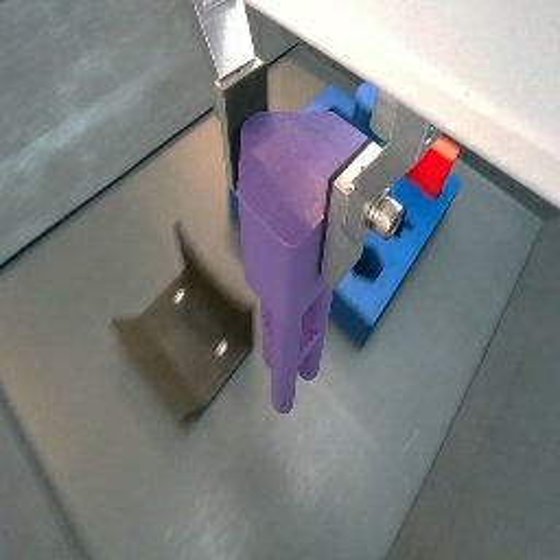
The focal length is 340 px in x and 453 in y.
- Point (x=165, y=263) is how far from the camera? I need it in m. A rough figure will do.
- Roughly 0.45m
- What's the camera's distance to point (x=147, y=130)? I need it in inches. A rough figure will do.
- Roughly 21in
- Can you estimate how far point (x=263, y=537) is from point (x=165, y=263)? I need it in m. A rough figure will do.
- Roughly 0.27m
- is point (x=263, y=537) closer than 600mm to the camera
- Yes
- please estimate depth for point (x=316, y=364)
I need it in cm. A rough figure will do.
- Roughly 23cm
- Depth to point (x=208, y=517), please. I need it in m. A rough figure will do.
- Roughly 0.33m
